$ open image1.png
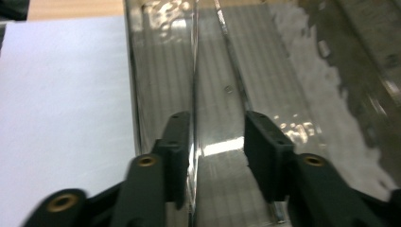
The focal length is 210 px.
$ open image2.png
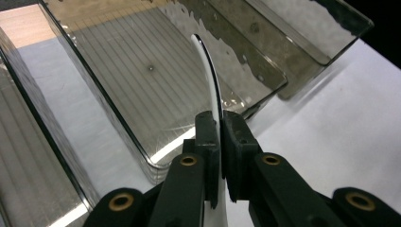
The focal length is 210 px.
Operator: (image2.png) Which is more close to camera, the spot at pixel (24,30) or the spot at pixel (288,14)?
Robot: The spot at pixel (24,30)
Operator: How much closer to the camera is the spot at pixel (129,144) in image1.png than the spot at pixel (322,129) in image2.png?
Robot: 10.2 centimetres
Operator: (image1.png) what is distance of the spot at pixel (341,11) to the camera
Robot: 14.8 centimetres
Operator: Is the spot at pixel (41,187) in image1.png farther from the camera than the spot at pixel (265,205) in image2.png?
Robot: Yes
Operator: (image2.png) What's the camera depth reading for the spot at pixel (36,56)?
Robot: 24.0 centimetres
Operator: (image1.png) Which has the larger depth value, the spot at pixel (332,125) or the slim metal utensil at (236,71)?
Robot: The slim metal utensil at (236,71)
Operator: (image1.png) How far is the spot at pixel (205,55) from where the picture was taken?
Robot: 21.4 centimetres
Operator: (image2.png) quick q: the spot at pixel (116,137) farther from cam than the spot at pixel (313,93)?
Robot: No
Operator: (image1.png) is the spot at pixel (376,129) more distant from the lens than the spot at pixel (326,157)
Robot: No
